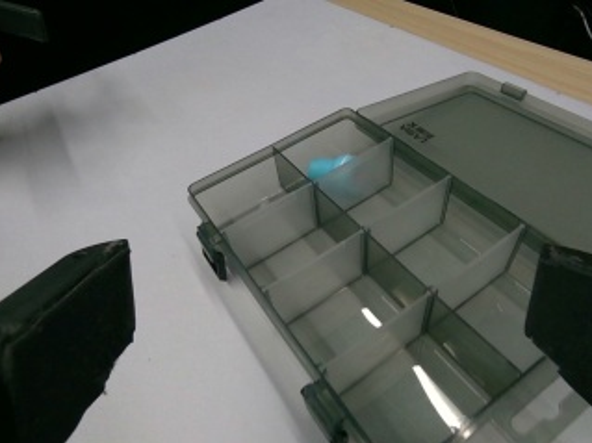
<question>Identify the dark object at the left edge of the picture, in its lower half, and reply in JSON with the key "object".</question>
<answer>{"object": "gripper finger"}</answer>
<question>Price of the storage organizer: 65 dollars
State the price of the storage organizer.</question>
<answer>65 dollars</answer>
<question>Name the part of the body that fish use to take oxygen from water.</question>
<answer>Their gills</answer>
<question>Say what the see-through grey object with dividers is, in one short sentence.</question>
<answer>It is a plastic compartment box with its lid open.</answer>
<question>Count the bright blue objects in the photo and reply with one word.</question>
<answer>One</answer>
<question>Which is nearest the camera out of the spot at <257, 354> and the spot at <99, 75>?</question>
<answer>the spot at <257, 354></answer>
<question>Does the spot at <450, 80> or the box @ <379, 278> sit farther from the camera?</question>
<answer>the spot at <450, 80></answer>
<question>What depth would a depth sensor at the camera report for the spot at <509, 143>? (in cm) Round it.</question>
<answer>30 centimeters</answer>
